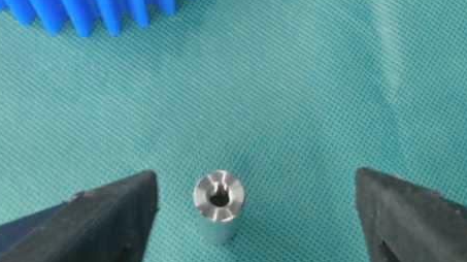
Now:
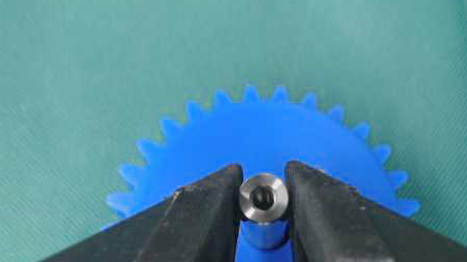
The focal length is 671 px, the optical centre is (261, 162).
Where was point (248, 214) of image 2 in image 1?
moved
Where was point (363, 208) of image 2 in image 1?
on the gripper
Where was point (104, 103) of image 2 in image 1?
out of view
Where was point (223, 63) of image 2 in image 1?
out of view
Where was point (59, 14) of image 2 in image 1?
out of view
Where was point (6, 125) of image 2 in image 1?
out of view
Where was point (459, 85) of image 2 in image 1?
out of view
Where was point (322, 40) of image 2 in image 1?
out of view
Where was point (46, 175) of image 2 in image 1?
out of view
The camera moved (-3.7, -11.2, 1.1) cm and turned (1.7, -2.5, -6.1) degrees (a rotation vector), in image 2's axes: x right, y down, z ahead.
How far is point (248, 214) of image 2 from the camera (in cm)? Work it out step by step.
In image 1: it moved, so can't triangulate
Depth ≈ 15.5 cm
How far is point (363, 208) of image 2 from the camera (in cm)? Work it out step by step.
In image 1: it moves with the camera, so can't triangulate
Depth ≈ 11.7 cm
